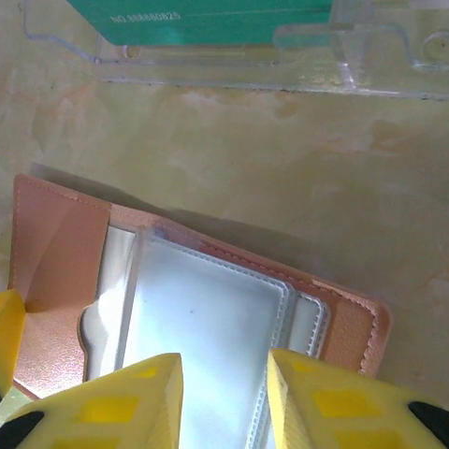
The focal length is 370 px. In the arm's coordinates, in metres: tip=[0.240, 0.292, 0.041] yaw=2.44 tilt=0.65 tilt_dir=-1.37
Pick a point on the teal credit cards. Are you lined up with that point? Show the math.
Teal credit cards: pixel (215, 15)
Going straight down, the gripper lands at: (264, 336)
Gap right in the image ≈ -0.007 m
Gap up in the image ≈ 0.095 m
Image right, in the arm's axes = (cos(yaw), sin(yaw)) = (cos(2.44), sin(2.44)) = (-0.764, 0.645)
Image up, in the arm's axes = (-sin(yaw), cos(yaw)) = (-0.645, -0.764)
Move = gap right · image right + gap up · image up = -0.007 · (-0.764, 0.645) + 0.095 · (-0.645, -0.764) = (-0.056, -0.077) m
Goal = tip + move = (0.240, 0.292) + (-0.056, -0.077) = (0.184, 0.215) m
Distance to move = √((-0.056)² + (-0.077)²) = 0.095 m
Lined up (within 0.02 m)? 0.095 ≥ 0.02, so no
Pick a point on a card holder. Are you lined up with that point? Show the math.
Card holder: pixel (56, 272)
Going straight down, the gripper lands at: (264, 336)
Gap right in the image ≈ -0.095 m
Gap up in the image ≈ 0.014 m
Image right, in the arm's axes = (cos(yaw), sin(yaw)) = (cos(2.44), sin(2.44)) = (-0.764, 0.645)
Image up, in the arm's axes = (-sin(yaw), cos(yaw)) = (-0.645, -0.764)
Move = gap right · image right + gap up · image up = -0.095 · (-0.764, 0.645) + 0.014 · (-0.645, -0.764) = (0.064, -0.072) m
Goal = tip + move = (0.240, 0.292) + (0.064, -0.072) = (0.304, 0.220) m
Distance to move = √(0.064² + (-0.072)²) = 0.096 m
Lined up (within 0.02 m)? 0.096 ≥ 0.02, so no
